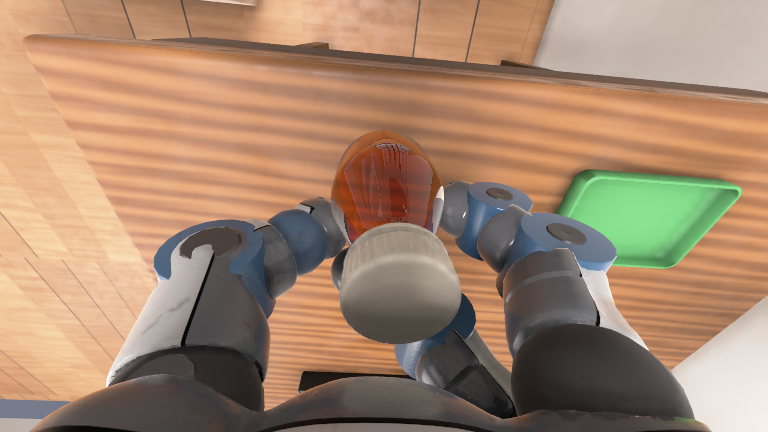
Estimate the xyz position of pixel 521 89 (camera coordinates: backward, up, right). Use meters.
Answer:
(-0.192, 0.088, 0.096)

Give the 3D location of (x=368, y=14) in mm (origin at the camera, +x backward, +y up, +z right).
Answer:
(-853, 626, -48)

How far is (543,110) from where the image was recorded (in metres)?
0.199

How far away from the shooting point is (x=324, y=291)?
1.008 feet

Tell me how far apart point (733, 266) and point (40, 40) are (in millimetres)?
619

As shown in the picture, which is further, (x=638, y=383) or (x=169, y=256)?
(x=169, y=256)

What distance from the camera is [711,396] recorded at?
0.402m

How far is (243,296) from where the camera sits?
66 millimetres

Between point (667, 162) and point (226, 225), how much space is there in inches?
12.33

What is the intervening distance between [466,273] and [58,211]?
185.1 centimetres

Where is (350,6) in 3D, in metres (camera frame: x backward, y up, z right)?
(-0.842, 0.642, -0.103)

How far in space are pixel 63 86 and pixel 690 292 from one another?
60.6cm

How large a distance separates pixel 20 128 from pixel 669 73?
6.483 feet

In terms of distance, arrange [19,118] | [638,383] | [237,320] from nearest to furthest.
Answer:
[638,383] → [237,320] → [19,118]

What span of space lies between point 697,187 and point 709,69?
37.9cm

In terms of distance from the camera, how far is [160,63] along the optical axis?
0.182 m

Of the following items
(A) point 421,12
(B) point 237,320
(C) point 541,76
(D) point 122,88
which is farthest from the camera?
(A) point 421,12

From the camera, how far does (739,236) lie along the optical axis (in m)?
0.265

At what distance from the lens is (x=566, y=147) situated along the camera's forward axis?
215 mm

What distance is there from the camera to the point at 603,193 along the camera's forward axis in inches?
9.23

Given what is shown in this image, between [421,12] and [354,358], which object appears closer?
[354,358]

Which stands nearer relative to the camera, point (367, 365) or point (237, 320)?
point (237, 320)

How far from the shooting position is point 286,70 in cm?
18.4
